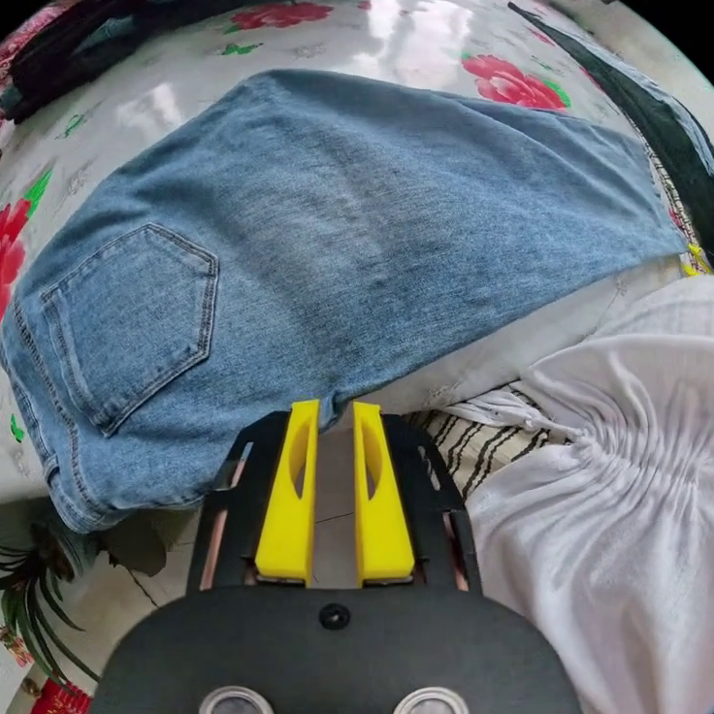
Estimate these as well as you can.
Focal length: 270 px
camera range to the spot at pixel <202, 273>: 6.1 inches
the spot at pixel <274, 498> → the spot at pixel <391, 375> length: 4.4 inches
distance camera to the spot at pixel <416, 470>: 3.3 inches
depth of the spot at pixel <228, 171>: 6.3 inches
